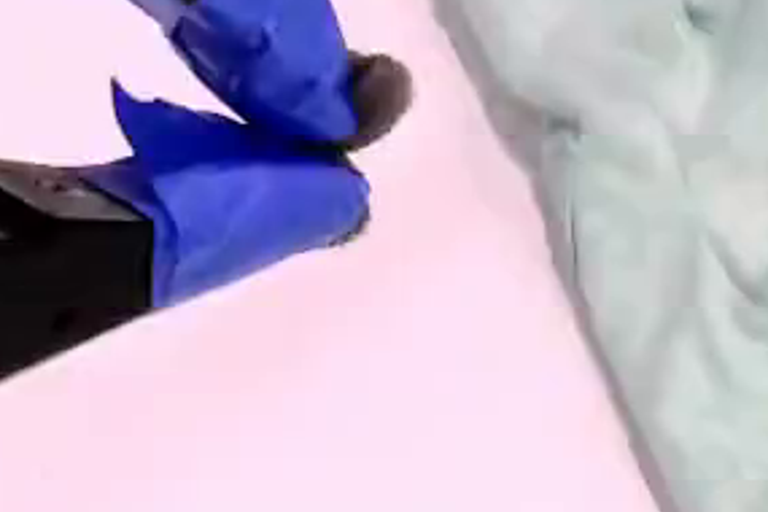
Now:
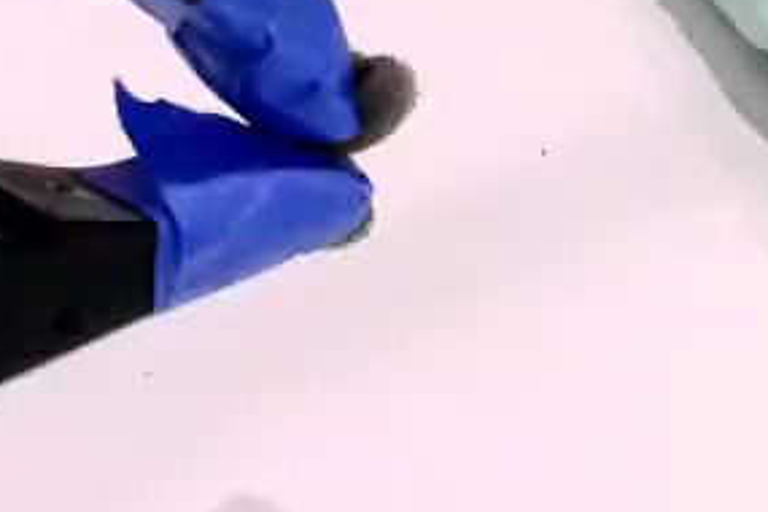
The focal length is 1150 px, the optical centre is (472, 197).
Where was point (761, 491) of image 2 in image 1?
[504, 509]
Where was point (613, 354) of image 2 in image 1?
[398, 399]
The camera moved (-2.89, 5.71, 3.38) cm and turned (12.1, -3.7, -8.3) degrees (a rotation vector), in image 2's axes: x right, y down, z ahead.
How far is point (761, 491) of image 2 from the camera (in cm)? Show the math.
In image 1: (504, 509)
Lens distortion: too large to triangulate
Estimated depth ≈ 14.1 cm
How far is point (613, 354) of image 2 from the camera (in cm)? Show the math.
In image 1: (398, 399)
Lens distortion: too large to triangulate
Estimated depth ≈ 16.2 cm
